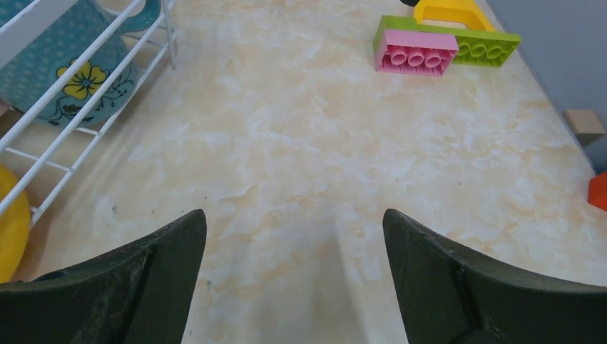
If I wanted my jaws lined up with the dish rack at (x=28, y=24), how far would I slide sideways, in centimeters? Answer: I'd say 11.1 cm left.
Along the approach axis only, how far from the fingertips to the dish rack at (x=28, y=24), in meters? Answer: 0.050 m or so.
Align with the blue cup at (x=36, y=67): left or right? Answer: Left!
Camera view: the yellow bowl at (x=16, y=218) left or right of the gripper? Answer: I'd say left.
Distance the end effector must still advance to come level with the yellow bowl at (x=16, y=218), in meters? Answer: Roughly 0.009 m.
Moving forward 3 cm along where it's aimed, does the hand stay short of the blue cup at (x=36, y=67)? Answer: Yes
